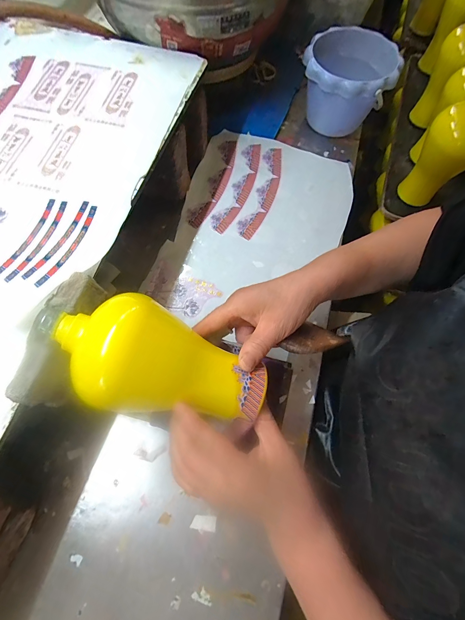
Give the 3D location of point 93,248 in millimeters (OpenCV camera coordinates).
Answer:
(-148, -66, 313)

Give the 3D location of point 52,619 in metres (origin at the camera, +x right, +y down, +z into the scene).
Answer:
(-0.188, 0.323, 0.305)

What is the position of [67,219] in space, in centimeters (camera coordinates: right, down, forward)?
(-18.5, -10.1, 32.9)

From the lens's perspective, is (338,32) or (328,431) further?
(338,32)

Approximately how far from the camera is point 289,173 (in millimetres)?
541

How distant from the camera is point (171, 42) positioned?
1.399ft

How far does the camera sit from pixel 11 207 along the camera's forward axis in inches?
13.08

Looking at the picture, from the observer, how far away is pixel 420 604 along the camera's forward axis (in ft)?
0.704

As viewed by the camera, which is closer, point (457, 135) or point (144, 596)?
point (144, 596)

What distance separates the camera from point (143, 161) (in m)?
0.358

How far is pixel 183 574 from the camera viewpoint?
0.319 meters

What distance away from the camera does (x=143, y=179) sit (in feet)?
1.149

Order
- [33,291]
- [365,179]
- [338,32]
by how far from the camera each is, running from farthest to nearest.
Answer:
[365,179], [338,32], [33,291]

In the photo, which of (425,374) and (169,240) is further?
(169,240)

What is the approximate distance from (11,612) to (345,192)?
71.6cm

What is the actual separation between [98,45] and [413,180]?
0.606 m

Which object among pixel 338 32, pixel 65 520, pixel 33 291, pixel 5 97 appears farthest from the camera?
pixel 338 32

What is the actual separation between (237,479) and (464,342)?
20.7 cm

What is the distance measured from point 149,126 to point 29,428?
1.326ft

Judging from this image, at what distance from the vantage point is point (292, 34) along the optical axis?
2.127 ft

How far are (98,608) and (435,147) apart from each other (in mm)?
810

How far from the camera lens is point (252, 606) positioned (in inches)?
12.21

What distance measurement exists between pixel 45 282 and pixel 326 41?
2.127 ft
